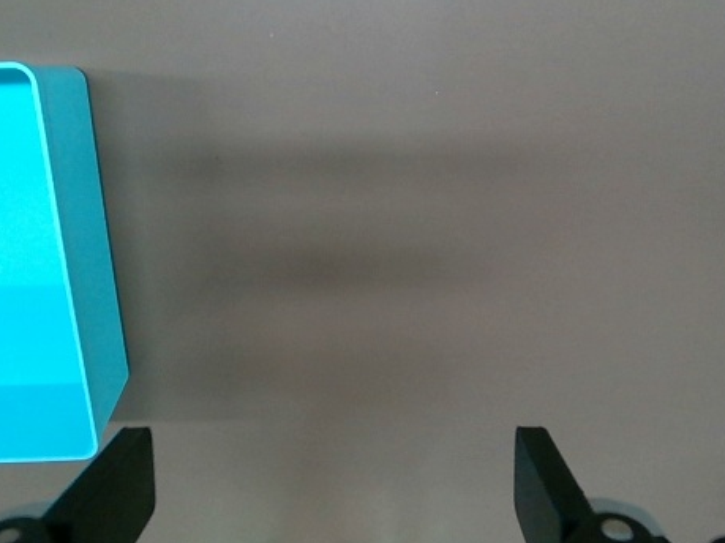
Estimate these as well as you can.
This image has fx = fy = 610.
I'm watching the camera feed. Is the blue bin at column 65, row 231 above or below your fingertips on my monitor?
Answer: above
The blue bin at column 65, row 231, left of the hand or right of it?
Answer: left
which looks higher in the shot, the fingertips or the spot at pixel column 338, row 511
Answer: the fingertips
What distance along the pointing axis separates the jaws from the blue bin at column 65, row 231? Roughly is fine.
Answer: approximately 29 centimetres
